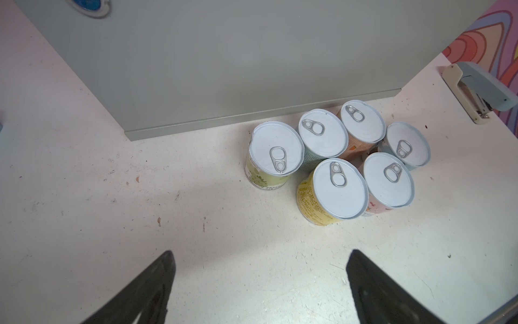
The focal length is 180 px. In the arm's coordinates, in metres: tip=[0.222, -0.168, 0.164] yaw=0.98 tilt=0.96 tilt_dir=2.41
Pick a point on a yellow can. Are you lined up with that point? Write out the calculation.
Yellow can: pixel (333, 191)
Going straight down, the gripper lands at: (235, 262)
Gap right in the picture ≈ 0.111 m
Gap up in the picture ≈ 0.071 m
Picture right, in the arm's axes = (cos(yaw), sin(yaw)) = (cos(0.98), sin(0.98)) = (0.557, 0.830)
Picture up, in the arm's axes = (-sin(yaw), cos(yaw)) = (-0.830, 0.557)
Move = gap right × picture right + gap up × picture up = 0.111 × (0.557, 0.830) + 0.071 × (-0.830, 0.557) = (0.003, 0.132) m
Target = tip + move = (0.222, -0.168) + (0.003, 0.132) = (0.225, -0.036) m
Distance to move = √(0.003² + 0.132²) = 0.132 m
Lined up (within 0.02 m)? 0.132 ≥ 0.02, so no
